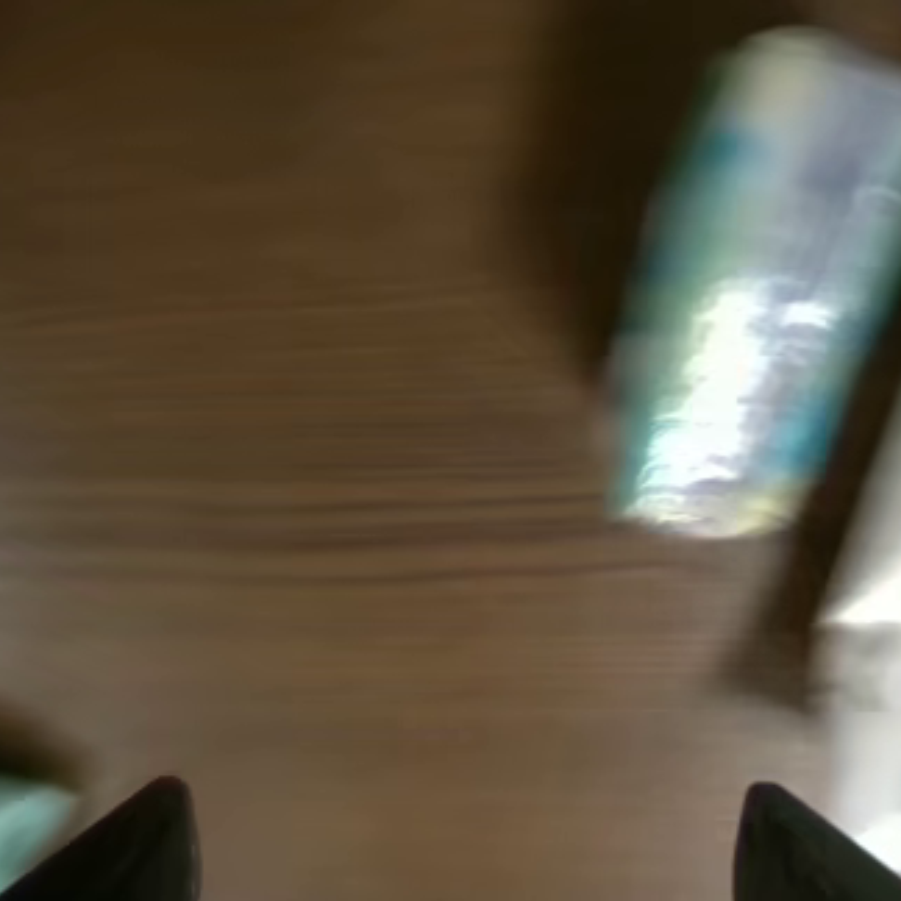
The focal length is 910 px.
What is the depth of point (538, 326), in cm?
19.5
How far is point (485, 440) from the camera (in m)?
0.208
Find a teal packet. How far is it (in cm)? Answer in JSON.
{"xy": [824, 137], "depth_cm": 14.6}
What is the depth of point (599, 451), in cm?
20.5
